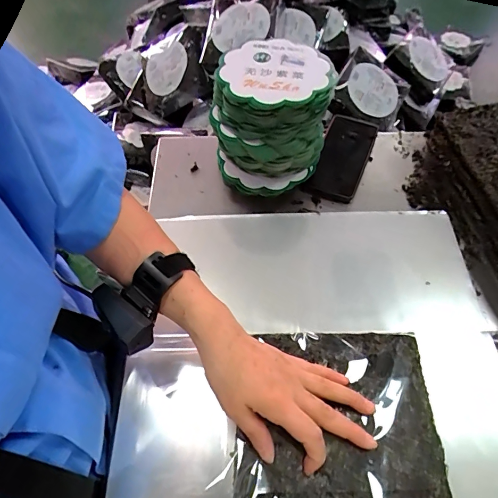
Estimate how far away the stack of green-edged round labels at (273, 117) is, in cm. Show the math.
Edges: (273, 38), (273, 196)
Physical span: about 21.6 cm
Apparent span = 196 - 38 = 158 px
Focal length: about 390 px
Distance from the camera = focal length * physical span / apparent span = 390 * 21.6 / 158 = 53.3 cm
